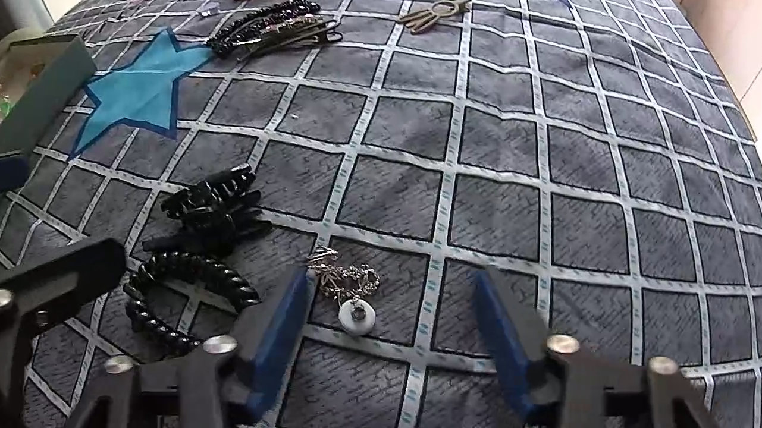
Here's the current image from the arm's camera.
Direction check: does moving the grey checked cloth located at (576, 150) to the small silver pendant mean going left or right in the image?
Left
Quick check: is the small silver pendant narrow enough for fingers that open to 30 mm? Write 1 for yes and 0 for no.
1
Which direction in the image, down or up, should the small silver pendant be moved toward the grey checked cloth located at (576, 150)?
Up
